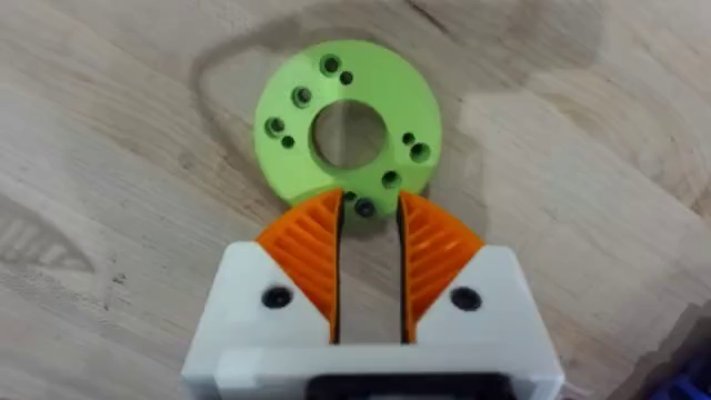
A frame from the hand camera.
Tell me the depth offset from point (364, 199) to point (563, 216).
Answer: ~3.1 centimeters
Say whether point (184, 302) is located less than 15 centimeters from the camera that shot this. Answer yes or no.
Answer: no
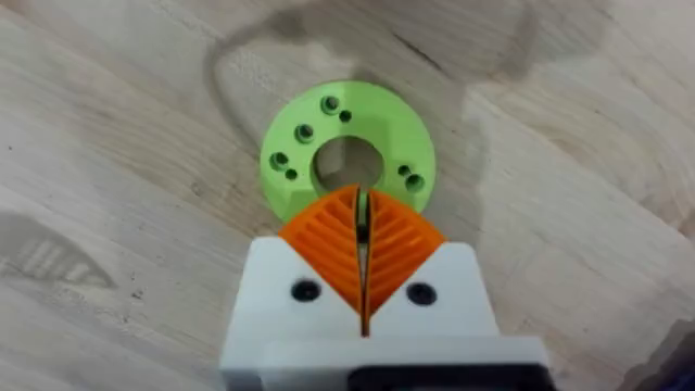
Say whether point (679, 337) is located less than 50 centimeters from the camera that shot this. Answer yes or no.
Answer: yes
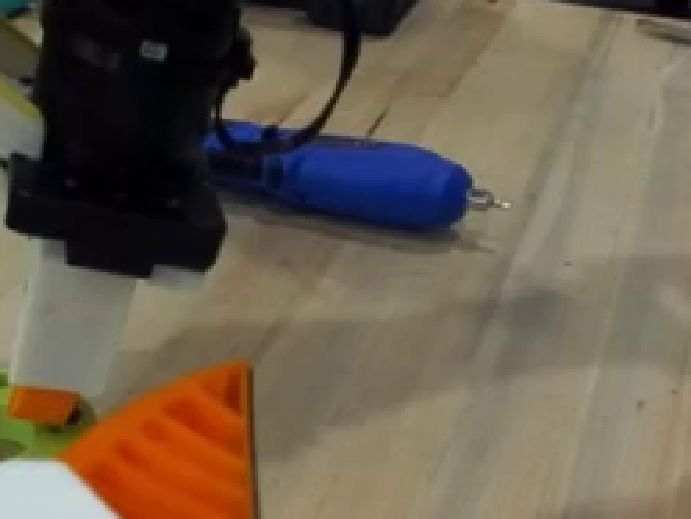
Say whether point (26, 370) is located less than 66 centimeters from the camera that shot this. Answer yes or no.
Answer: yes
